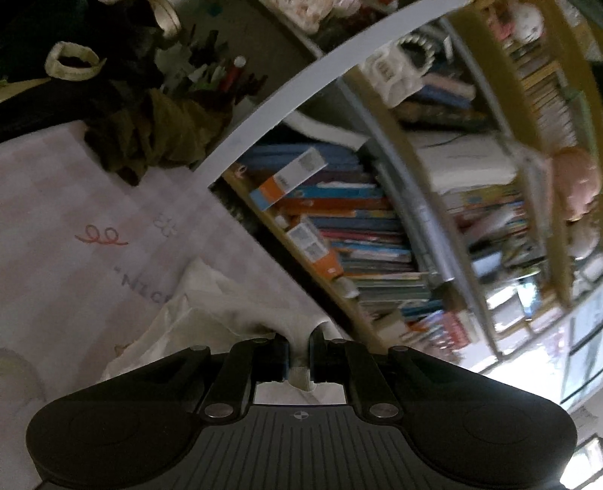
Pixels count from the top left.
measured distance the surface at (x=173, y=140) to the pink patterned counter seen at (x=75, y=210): 0.166 m
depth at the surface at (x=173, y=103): 0.299 m
